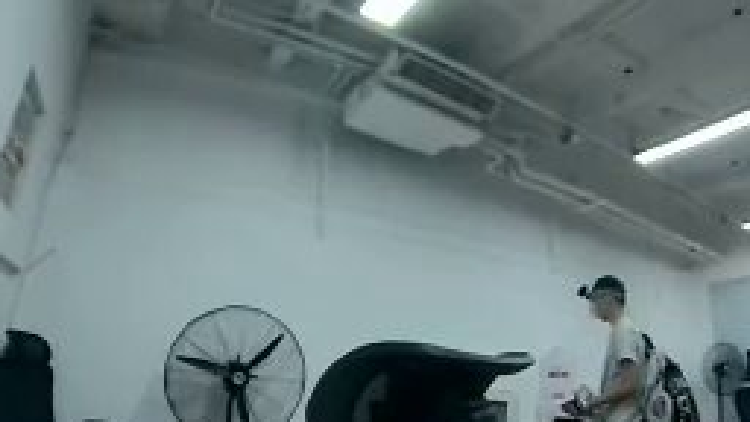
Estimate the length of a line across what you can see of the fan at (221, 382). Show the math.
True size ~ 77.2 cm
Edges: (171, 408), (297, 345)
Apparent size = sqrt((297 - 171)**2 + (408 - 345)**2) = 141 px
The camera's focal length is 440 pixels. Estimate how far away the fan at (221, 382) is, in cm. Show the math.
Distance from the camera = focal length * true size / apparent size = 440 * 77.2 / 141 = 240.9 cm
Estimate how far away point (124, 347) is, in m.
2.263
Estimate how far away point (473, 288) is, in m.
3.761
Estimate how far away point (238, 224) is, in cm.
280.5
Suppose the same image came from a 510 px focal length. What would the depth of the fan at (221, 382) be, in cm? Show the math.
Distance from the camera = focal length * true size / apparent size = 510 * 77.2 / 141 = 279.2 cm
